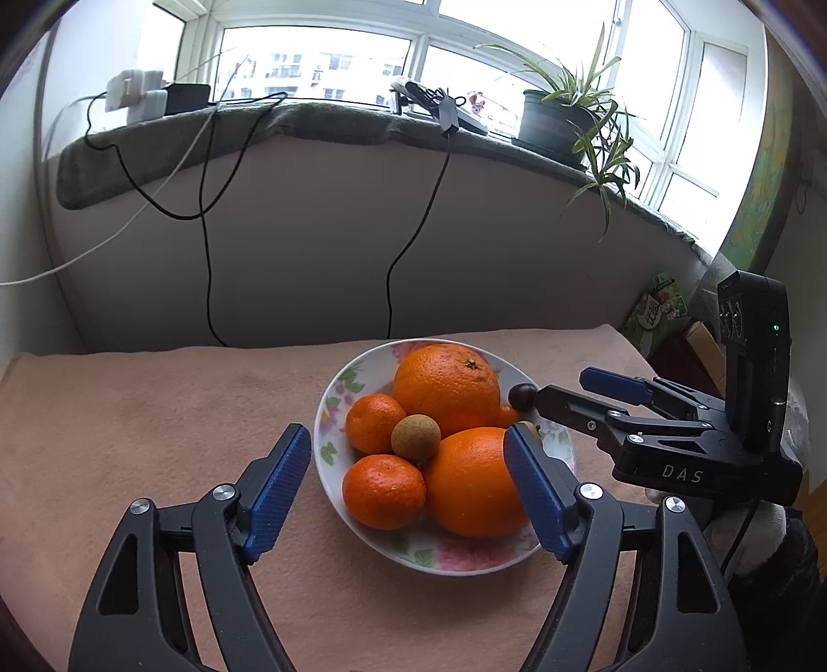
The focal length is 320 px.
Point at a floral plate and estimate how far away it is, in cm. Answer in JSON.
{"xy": [423, 547], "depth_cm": 14.6}
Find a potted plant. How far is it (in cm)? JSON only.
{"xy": [575, 120], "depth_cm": 32.9}
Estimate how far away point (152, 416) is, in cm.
17.9
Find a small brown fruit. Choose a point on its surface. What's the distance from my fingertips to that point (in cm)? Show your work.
Where the fingertips would meet: at (406, 426), depth: about 13.1 cm
Small brown fruit: at (414, 437), depth: about 15.9 cm
Forward = object depth - fingertip depth = 15.9 - 13.1 = 2.8 cm
Right of the fingertips: about 0.4 cm
Down from the fingertips: about 1.3 cm
Straight-line distance = sqrt(forward^2 + right^2 + down^2) = sqrt(2.8^2 + 0.4^2 + 1.3^2) = 3.1 cm
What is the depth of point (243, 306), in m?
0.366
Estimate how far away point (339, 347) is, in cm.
28.5
